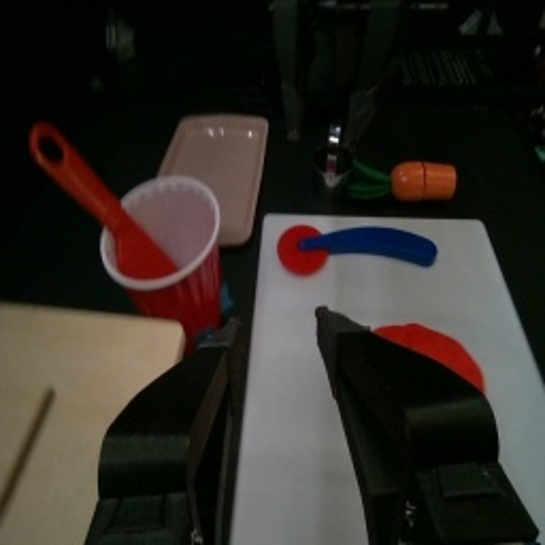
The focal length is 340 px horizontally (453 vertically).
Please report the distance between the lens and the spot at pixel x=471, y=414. The camera is 72 mm from the spot at pixel x=471, y=414.
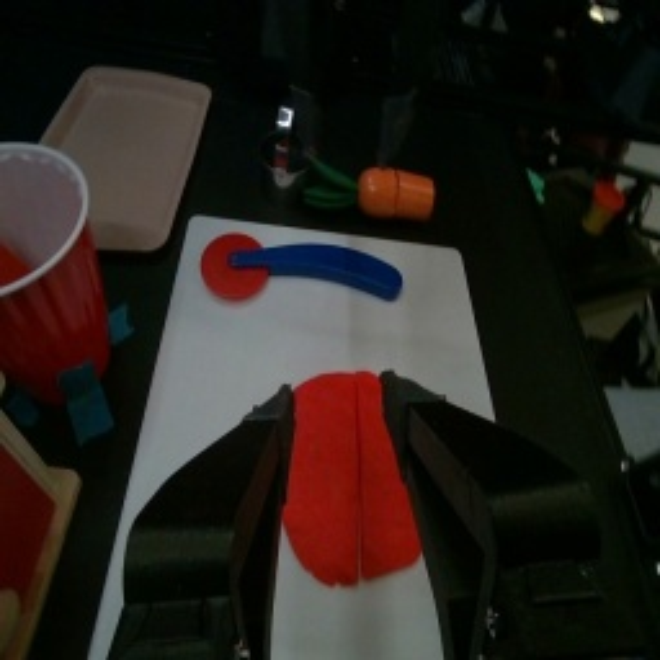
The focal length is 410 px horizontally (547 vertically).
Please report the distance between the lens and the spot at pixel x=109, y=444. The camera is 310 mm from the spot at pixel x=109, y=444.
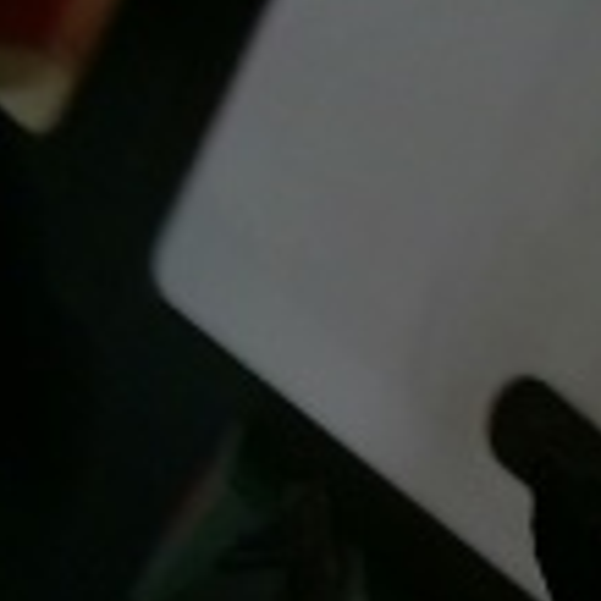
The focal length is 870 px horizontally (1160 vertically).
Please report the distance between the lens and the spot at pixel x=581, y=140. The camera is 244 mm from the spot at pixel x=581, y=140.
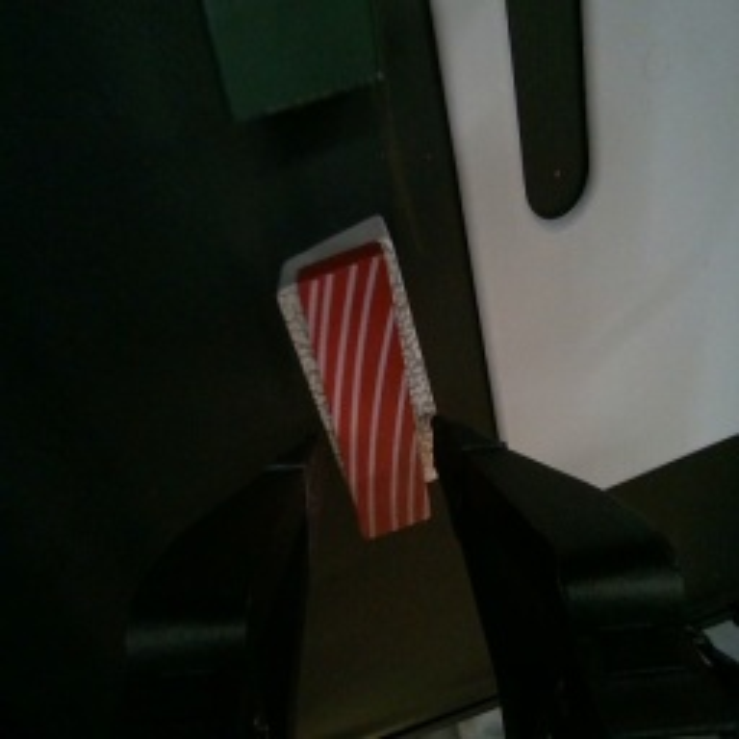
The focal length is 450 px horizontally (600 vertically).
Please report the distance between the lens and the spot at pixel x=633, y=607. The camera is 71 mm from the spot at pixel x=633, y=607.
